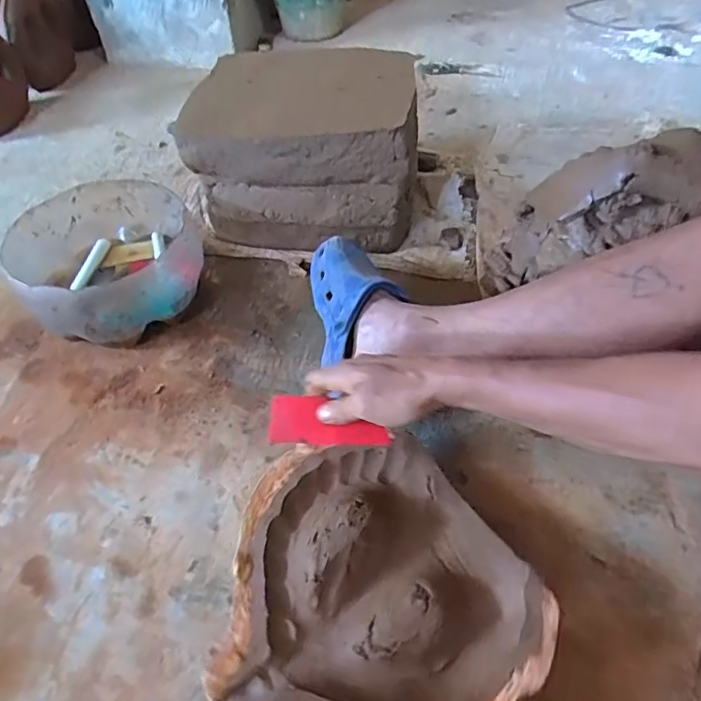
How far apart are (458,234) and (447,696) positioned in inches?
24.49

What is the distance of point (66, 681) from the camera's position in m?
0.455

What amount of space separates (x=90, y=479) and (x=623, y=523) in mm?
576

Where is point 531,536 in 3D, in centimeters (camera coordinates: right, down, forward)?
(18.4, 19.0, 52.7)

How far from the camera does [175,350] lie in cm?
69.9

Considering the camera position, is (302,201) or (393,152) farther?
(302,201)

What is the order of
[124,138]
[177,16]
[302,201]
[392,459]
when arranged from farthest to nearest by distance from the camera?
[177,16] → [124,138] → [302,201] → [392,459]

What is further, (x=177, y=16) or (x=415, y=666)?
(x=177, y=16)

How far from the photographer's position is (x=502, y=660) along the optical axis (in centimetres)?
41.5

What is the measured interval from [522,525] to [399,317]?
25.3 centimetres

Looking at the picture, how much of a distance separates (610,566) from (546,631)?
0.427 ft

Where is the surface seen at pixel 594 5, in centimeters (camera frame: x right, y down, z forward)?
(69.6, -98.3, 147.6)

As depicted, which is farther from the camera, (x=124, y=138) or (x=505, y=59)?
(x=505, y=59)

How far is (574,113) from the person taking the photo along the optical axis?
41.75 inches

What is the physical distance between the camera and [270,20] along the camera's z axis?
1371mm

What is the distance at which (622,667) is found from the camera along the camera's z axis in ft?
1.471

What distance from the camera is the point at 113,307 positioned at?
62.6 cm

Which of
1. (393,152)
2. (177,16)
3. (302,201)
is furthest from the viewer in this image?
(177,16)

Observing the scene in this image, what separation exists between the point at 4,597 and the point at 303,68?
0.704 m

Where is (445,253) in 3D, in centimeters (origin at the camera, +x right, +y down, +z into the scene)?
(14.7, -15.0, 80.4)

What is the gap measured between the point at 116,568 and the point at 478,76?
3.969ft

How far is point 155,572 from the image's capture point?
513 mm

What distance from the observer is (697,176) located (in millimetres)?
587
